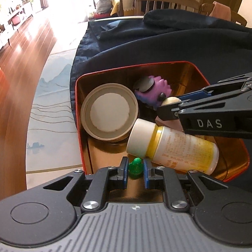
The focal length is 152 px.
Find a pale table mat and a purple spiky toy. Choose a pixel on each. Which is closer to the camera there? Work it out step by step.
Pale table mat: at (54, 102), depth ≈ 24.0 cm
Purple spiky toy: at (153, 90), depth ≈ 19.4 cm
Compare the depths: 19.4 < 24.0
Closer: purple spiky toy
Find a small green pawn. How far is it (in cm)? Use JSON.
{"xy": [136, 166], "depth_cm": 13.9}
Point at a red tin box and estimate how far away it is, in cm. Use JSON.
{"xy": [179, 63], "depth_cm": 21.5}
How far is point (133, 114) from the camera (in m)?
0.188
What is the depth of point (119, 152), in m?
0.200
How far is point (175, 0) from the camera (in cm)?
72.5
